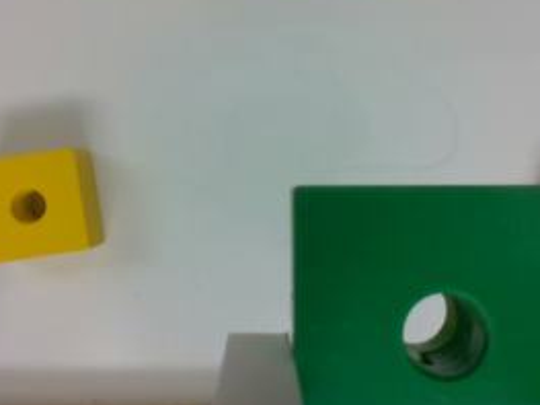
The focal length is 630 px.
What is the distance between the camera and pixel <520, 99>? Roughly 32.1 cm
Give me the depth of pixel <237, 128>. Roughly 32.0 cm
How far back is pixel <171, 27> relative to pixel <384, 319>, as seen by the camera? Roughly 21.1 cm
